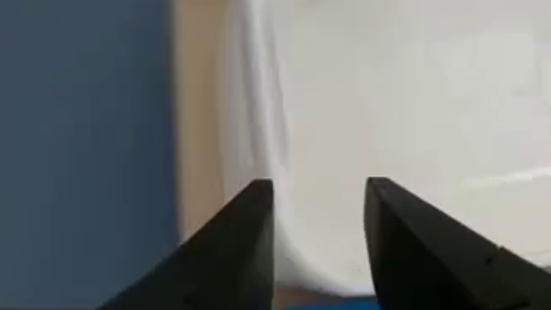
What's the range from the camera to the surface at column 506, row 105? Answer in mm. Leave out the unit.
236
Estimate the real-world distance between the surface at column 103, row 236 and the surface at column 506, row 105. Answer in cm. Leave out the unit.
25.3
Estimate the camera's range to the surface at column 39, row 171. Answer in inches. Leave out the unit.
13.9
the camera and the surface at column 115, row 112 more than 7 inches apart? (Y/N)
Y
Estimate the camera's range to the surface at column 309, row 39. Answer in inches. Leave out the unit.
8.9
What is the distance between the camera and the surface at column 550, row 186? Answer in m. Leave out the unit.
0.232
